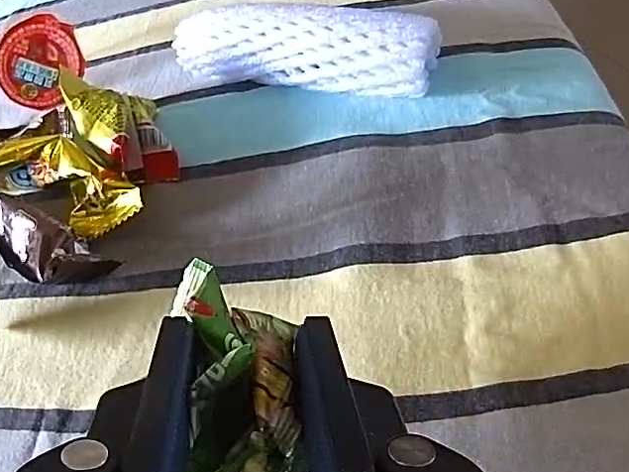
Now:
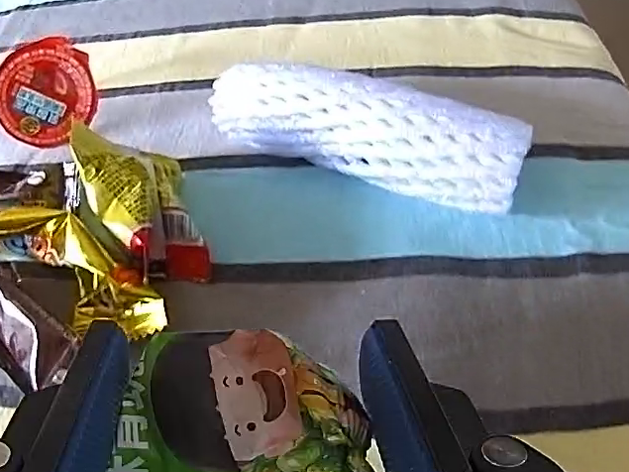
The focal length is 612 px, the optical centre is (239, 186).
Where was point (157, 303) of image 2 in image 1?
[133, 192]
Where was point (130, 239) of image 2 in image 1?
[110, 146]
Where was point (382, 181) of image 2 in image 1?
[317, 84]
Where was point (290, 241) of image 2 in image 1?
[245, 142]
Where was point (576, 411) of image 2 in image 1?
[497, 236]
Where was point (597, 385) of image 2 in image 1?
[515, 215]
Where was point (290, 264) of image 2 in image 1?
[245, 157]
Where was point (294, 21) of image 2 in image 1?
out of view
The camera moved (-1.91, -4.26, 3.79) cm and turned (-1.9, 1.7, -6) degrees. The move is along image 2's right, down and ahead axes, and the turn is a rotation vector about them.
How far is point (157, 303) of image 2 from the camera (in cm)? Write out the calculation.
Match in image 1: (133, 192)
Lens distortion: small
With the camera's turn undone = (133, 192) rotated by (1.9, -1.7, 6) degrees = (115, 160)
Parallax in y = 160 − 303 = -143 px
Pixels from centre = 160 − 186 = -26 px
Depth = (focal length × move down − pixels from centre × move ahead) / parallax = (612 × (-4.26) − (-26) × 3.79) / (-143) = (-2607.12 − (-98.54)) / (-143) = -2508.58 / (-143) = 17.5 cm
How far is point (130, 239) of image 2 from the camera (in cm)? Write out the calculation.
Match in image 1: (110, 146)
Lens distortion: small
With the camera's turn undone = (110, 146) rotated by (1.9, -1.7, 6) degrees = (97, 111)
Parallax in y = 111 − 239 = -128 px
Pixels from centre = 111 − 186 = -75 px
Depth = (focal length × move down − pixels from centre × move ahead) / parallax = (612 × (-4.26) − (-75) × 3.79) / (-128) = (-2607.12 − (-284.25)) / (-128) = -2322.87 / (-128) = 18.1 cm
